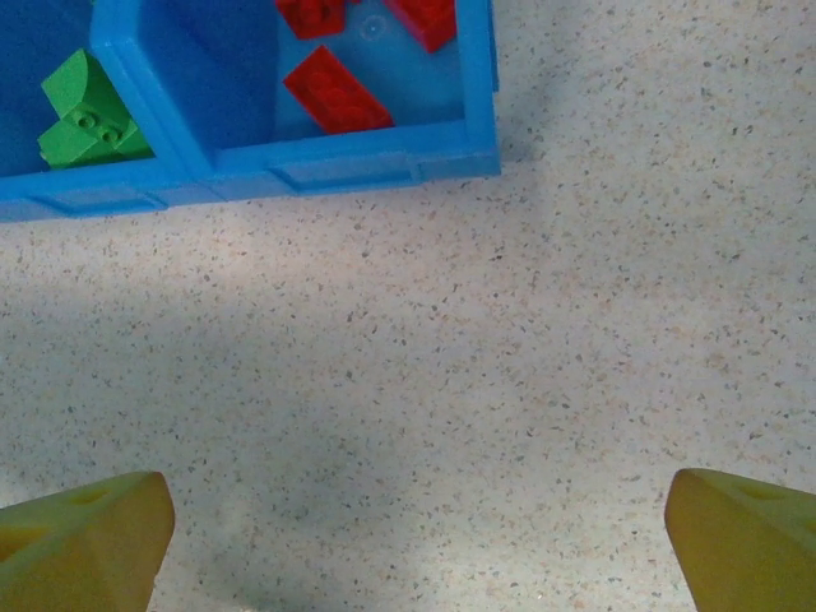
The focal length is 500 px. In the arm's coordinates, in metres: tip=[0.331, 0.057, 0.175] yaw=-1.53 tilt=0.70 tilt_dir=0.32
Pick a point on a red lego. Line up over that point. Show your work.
Red lego: pixel (338, 102)
Going straight down, the gripper lands at: (490, 444)
Offset right in the image ~ -0.073 m
Offset up in the image ~ 0.183 m
Image right, in the arm's axes = (cos(yaw), sin(yaw)) = (cos(-1.53), sin(-1.53)) = (0.041, -0.999)
Image up, in the arm's axes = (-sin(yaw), cos(yaw)) = (0.999, 0.041)
Move = offset right * image right + offset up * image up = -0.073 * (0.041, -0.999) + 0.183 * (0.999, 0.041) = (0.180, 0.080) m
Target = tip + move = (0.331, 0.057) + (0.180, 0.080) = (0.511, 0.137) m
Distance to move = sqrt(0.180**2 + 0.080**2) = 0.197 m
Lined up before the move (within 0.02 m)? 0.197 >= 0.02, so no
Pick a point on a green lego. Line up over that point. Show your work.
Green lego: pixel (94, 130)
Going straight down, the gripper lands at: (490, 444)
Offset right in the image ~ -0.212 m
Offset up in the image ~ 0.175 m
Image right, in the arm's axes = (cos(yaw), sin(yaw)) = (cos(-1.53), sin(-1.53)) = (0.041, -0.999)
Image up, in the arm's axes = (-sin(yaw), cos(yaw)) = (0.999, 0.041)
Move = offset right * image right + offset up * image up = -0.212 * (0.041, -0.999) + 0.175 * (0.999, 0.041) = (0.166, 0.219) m
Target = tip + move = (0.331, 0.057) + (0.166, 0.219) = (0.497, 0.276) m
Distance to move = sqrt(0.166**2 + 0.219**2) = 0.275 m
Lined up before the move (within 0.02 m)? 0.275 >= 0.02, so no
